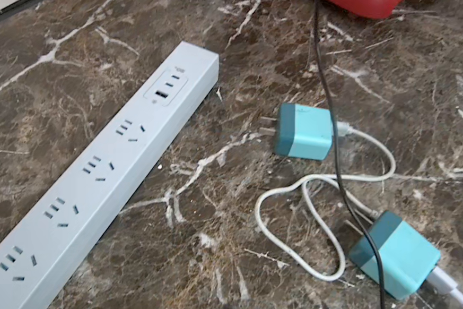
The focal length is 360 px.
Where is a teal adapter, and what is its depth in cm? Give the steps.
Pixel: (302, 126)
Edge pixels: (277, 128), (332, 135)
Span in the image = sqrt((332 - 277)**2 + (135 - 128)**2) = 55 px
Actual span ~ 4.7 cm
Distance = focal length * actual span / span in the image = 360 * 4.7 / 55 = 30.8 cm
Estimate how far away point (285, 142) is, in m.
0.305
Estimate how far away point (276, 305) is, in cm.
25.4
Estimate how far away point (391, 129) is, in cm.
33.9
